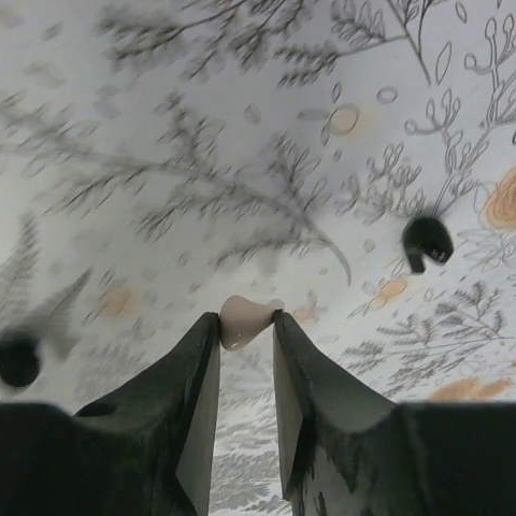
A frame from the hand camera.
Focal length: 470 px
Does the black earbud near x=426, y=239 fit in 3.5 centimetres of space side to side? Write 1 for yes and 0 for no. 1
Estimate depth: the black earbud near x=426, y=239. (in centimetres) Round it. ~17 centimetres
